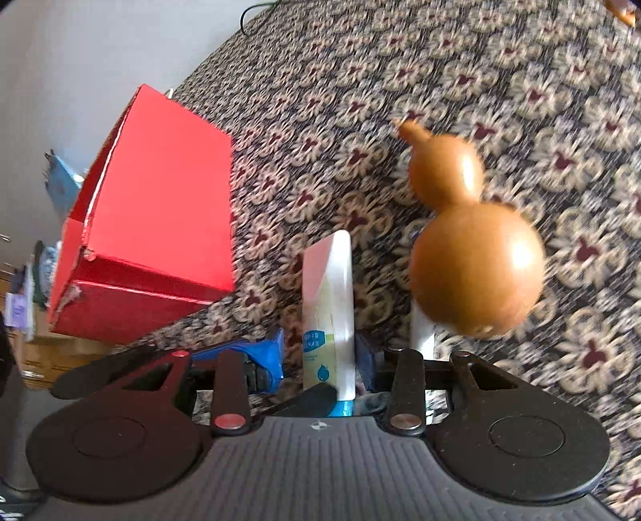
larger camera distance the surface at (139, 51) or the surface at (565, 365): The surface at (139, 51)
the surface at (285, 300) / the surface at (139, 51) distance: 27.6 in
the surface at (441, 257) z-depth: 3.8 in
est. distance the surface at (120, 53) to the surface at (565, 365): 34.3 in
